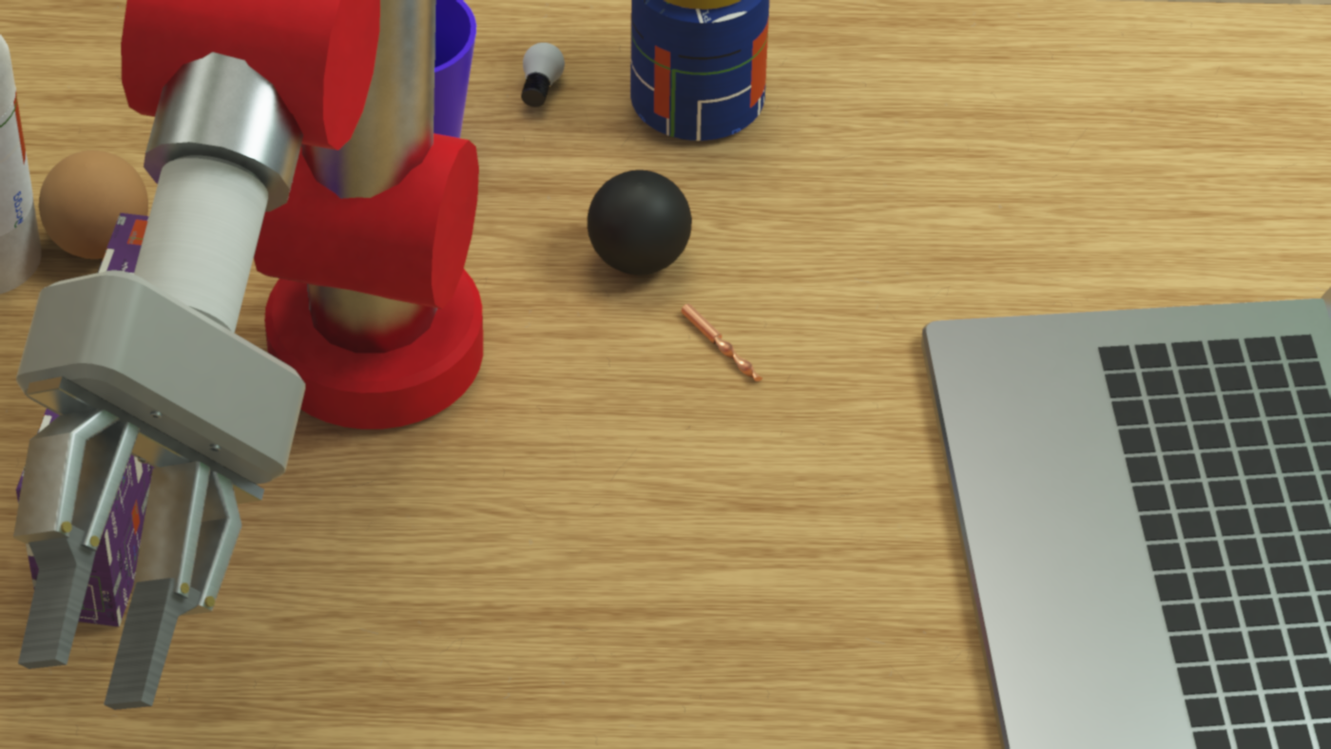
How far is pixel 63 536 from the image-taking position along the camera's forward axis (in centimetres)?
141.2

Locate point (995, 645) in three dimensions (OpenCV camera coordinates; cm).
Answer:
(15.7, 12.9, 167.3)

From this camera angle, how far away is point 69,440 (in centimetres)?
141.9

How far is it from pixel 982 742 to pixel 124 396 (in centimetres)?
45.6

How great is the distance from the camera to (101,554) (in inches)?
64.91

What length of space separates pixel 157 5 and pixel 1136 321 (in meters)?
0.57

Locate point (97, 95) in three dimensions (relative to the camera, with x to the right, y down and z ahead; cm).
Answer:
(-31.3, -15.4, 194.4)

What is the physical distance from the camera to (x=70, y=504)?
1414 millimetres

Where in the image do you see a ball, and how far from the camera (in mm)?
(639, 222), 1815 mm

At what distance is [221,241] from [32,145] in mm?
464

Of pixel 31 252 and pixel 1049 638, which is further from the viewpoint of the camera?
pixel 31 252

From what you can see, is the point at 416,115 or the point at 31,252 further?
the point at 31,252

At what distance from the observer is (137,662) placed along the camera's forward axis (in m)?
1.45

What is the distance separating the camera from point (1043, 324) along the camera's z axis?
1818mm

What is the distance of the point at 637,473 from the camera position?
176.0cm

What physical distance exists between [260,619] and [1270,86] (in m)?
0.66

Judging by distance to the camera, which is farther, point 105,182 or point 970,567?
point 105,182

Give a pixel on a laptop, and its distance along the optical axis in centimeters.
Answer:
(1146,520), 172.6 centimeters

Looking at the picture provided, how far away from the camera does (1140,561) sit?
1.71 metres
